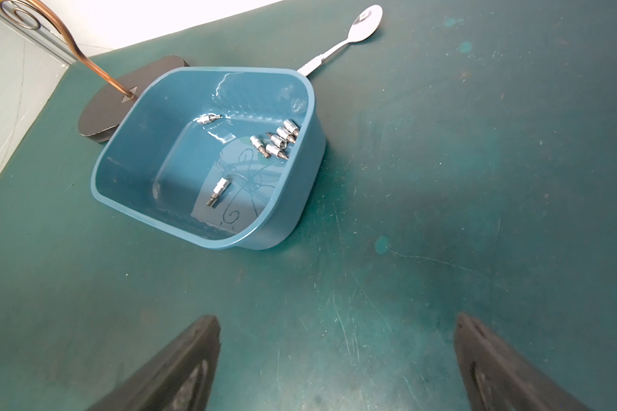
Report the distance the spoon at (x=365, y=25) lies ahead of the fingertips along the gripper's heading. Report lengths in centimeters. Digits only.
31.4
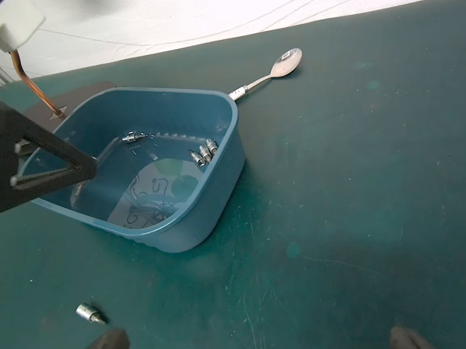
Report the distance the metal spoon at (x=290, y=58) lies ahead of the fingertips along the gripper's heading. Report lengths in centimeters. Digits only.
37.3
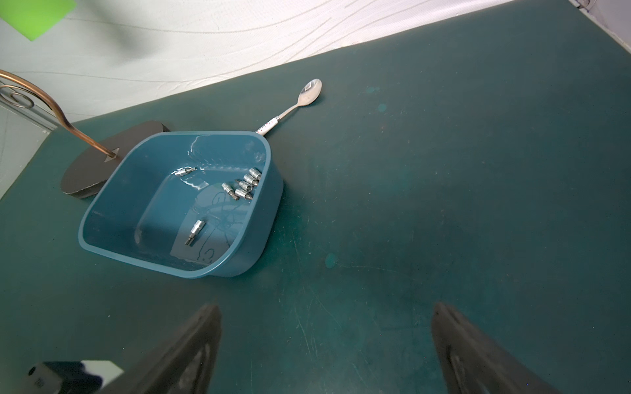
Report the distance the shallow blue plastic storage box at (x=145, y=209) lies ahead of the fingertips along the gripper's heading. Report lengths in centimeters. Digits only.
22.9
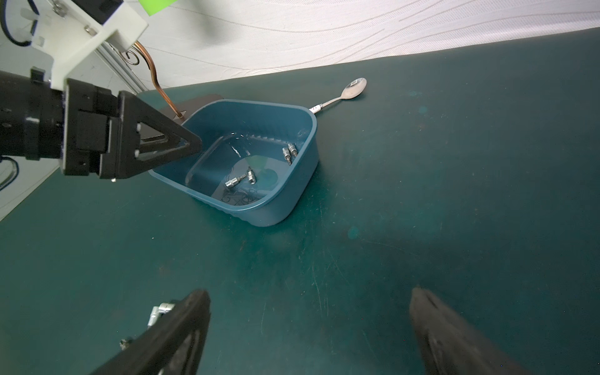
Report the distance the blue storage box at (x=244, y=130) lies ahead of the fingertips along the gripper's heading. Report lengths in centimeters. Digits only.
32.5
